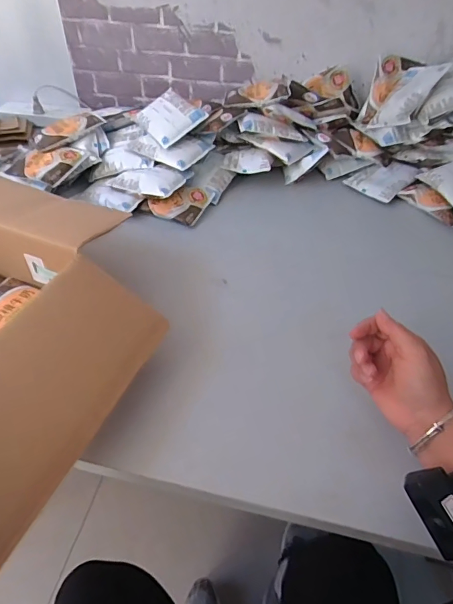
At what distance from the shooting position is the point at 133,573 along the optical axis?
0.676 m

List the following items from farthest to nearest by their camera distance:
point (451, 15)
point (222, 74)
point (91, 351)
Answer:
point (222, 74)
point (451, 15)
point (91, 351)

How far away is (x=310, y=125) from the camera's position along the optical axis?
0.827m

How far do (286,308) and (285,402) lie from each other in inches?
5.06

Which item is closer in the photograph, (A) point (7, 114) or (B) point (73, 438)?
(B) point (73, 438)

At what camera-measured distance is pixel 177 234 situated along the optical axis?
2.305 feet

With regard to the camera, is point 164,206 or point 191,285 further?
point 164,206

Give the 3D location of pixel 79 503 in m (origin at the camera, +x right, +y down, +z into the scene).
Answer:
(-0.436, 0.597, 1.253)

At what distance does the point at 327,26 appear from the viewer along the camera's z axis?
2.694 ft

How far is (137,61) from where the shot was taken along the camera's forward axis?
3.064 ft

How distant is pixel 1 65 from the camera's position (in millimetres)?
995

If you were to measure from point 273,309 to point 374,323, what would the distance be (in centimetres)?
16.6

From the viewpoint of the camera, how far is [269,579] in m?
0.966

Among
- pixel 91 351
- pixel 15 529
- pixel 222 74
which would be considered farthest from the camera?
pixel 222 74

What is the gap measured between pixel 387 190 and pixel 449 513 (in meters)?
0.586

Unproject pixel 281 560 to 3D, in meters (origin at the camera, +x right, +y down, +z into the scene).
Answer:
(0.121, 0.574, 0.949)

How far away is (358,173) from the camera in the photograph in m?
0.844

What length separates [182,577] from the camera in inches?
39.20

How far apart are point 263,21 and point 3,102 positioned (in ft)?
2.136

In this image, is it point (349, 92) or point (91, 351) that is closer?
point (91, 351)

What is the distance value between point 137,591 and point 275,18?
1.042 metres

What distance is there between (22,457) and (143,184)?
502 millimetres

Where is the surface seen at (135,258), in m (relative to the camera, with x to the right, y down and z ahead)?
(-0.142, -0.068, 0.660)
